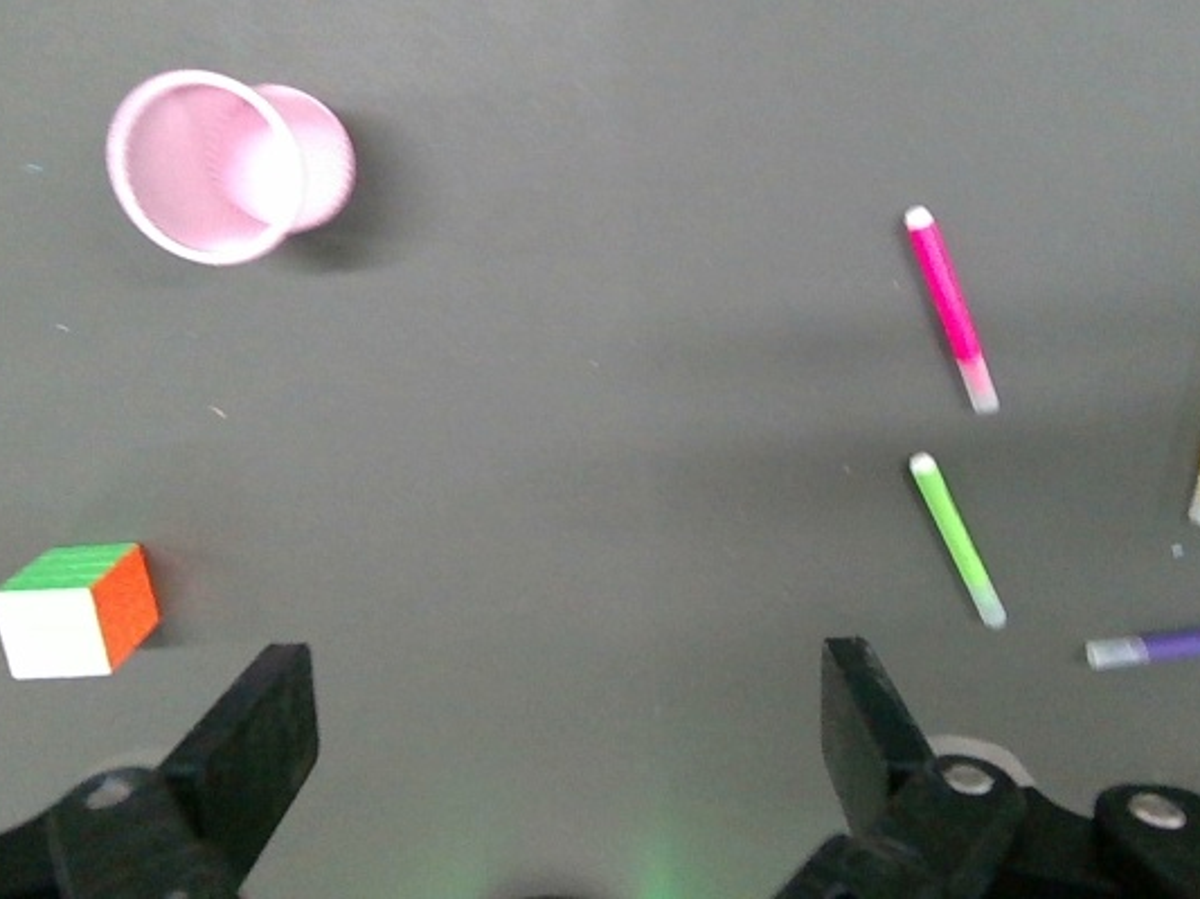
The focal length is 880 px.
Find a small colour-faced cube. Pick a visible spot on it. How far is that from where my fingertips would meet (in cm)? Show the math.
Where the fingertips would meet: at (571, 698), depth ≈ 16.4 cm
Small colour-faced cube: at (79, 609), depth ≈ 52.4 cm
Forward = object depth − fingertip depth = 52.4 − 16.4 = 36.0 cm
Right of the fingertips ≈ -32.1 cm
Down from the fingertips ≈ 8.4 cm
Straight-line distance = √(forward² + right² + down²) = √(36.0² + (-32.1)² + 8.4²) = 49.0 cm
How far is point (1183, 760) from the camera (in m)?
0.623
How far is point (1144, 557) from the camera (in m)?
0.578
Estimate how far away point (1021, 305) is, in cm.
53.0
